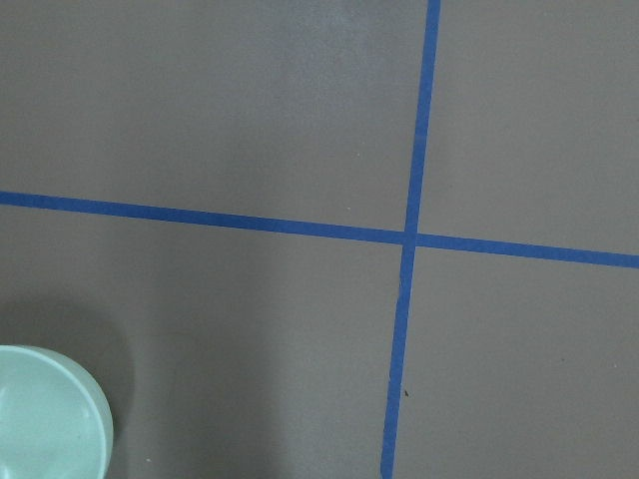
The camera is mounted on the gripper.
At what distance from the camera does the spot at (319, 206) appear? 0.364 m
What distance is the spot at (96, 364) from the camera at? 0.357 m
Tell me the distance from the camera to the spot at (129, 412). 0.358 m
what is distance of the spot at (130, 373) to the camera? 0.358 m
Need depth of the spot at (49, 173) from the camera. 0.356 m
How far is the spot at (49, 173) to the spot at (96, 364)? 0.153 m
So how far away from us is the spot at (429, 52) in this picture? 0.368 m
